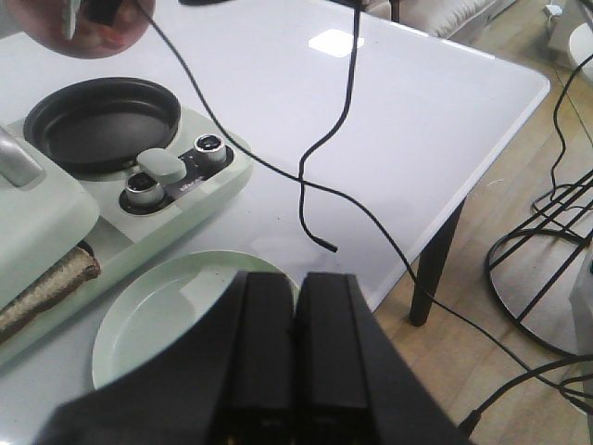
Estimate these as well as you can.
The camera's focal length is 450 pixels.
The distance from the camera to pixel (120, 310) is 410 mm.
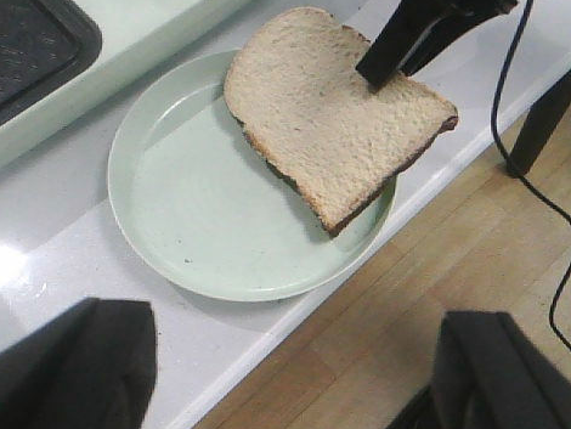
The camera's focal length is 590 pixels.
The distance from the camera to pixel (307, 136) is 381 mm.
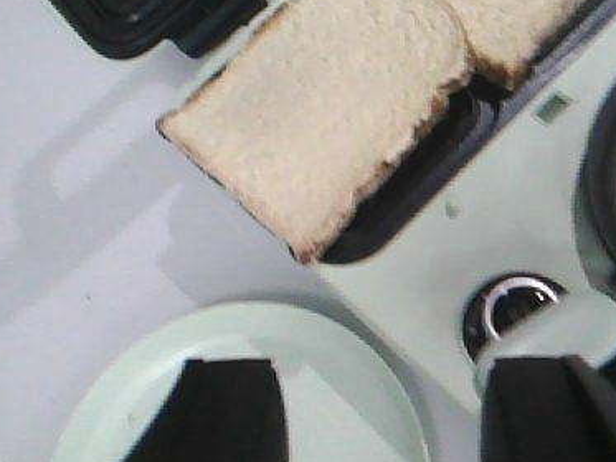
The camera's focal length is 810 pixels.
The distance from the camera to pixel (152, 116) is 502 mm.
